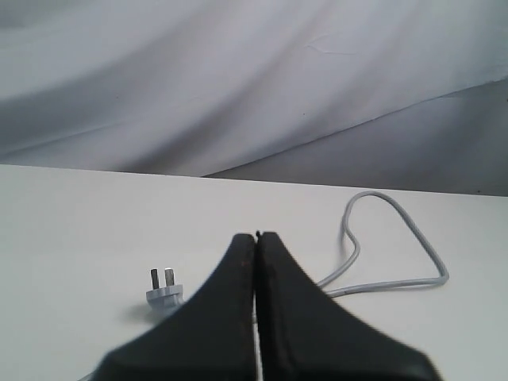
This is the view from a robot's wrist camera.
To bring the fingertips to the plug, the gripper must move 8.8 cm to the left, 18.1 cm down and 21.6 cm forward.
